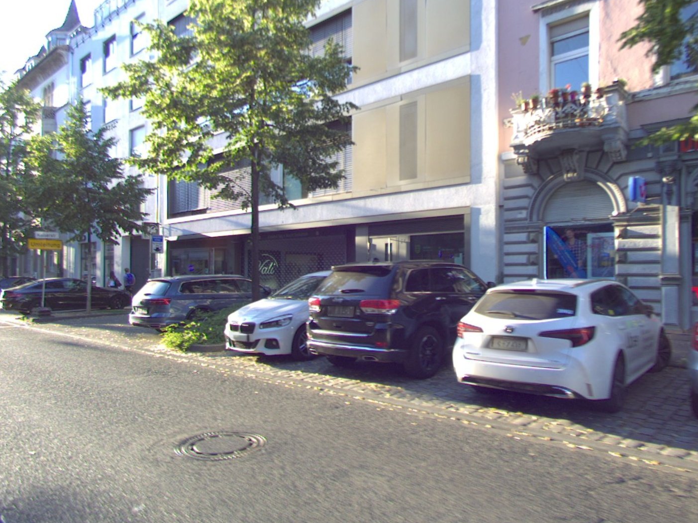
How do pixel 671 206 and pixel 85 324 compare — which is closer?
pixel 671 206

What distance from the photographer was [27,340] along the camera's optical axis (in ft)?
41.4

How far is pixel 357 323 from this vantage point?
6.97 meters

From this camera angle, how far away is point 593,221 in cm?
1151

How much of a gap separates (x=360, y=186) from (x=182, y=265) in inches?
1579

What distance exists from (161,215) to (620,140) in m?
21.3

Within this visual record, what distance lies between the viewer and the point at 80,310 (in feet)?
67.0

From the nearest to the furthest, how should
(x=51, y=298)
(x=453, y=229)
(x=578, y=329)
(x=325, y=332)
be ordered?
(x=578, y=329) < (x=325, y=332) < (x=453, y=229) < (x=51, y=298)

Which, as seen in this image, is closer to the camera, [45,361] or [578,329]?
[578,329]

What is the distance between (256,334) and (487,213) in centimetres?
725

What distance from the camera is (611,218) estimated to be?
36.9 ft

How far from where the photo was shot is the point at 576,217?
1177 cm

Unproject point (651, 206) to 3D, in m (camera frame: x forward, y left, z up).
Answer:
(10.40, -6.56, 1.16)

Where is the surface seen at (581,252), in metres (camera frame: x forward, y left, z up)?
(12.04, -5.77, 0.22)

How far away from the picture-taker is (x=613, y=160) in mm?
10942

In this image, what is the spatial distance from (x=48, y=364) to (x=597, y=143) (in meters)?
12.0

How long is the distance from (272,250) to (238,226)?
3.20 meters

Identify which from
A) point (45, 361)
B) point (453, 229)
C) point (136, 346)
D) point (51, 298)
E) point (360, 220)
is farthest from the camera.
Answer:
point (51, 298)

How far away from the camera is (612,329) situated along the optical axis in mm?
5205

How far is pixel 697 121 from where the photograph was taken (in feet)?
20.1

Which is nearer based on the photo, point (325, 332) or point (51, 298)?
point (325, 332)

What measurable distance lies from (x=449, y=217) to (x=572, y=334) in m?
9.19

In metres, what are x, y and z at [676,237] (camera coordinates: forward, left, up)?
(10.06, -6.86, 0.50)
